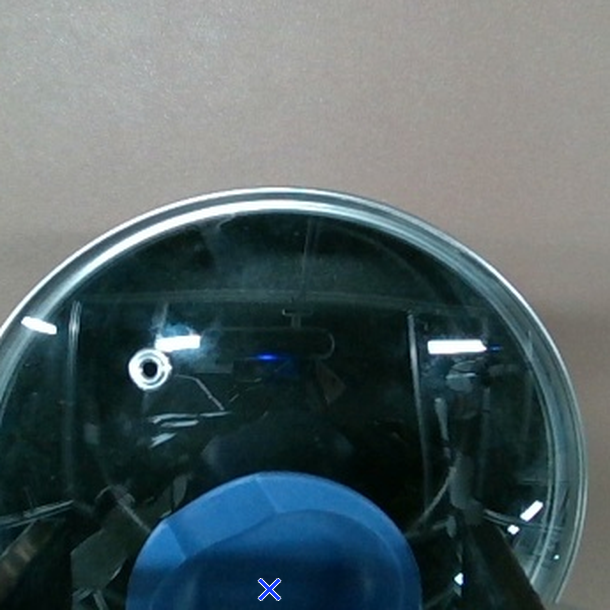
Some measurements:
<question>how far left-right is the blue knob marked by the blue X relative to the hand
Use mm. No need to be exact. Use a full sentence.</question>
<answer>The off-center distance of the blue knob marked by the blue X from the gripper centerline is 2 millimeters right.</answer>
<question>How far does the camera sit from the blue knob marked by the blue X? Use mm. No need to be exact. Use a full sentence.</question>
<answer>The depth of the blue knob marked by the blue X is 139 millimeters.</answer>
